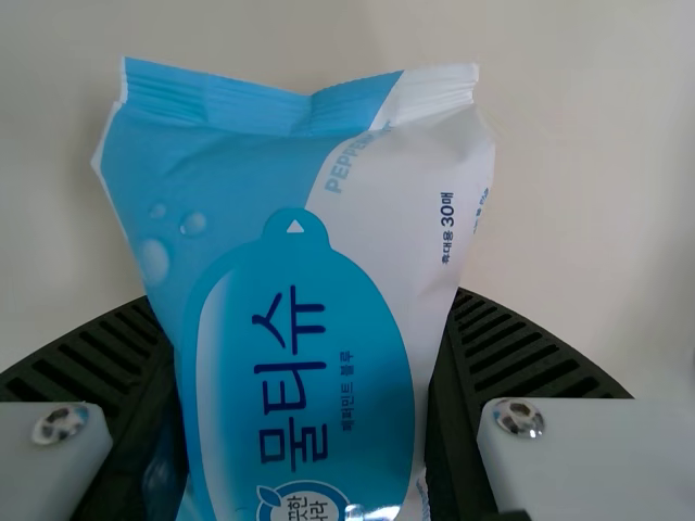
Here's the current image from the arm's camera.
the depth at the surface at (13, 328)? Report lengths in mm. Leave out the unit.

150

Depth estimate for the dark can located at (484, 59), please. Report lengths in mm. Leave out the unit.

No dark can in view

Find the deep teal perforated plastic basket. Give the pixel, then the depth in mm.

Not in frame

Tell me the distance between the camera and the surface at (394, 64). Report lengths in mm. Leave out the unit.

134

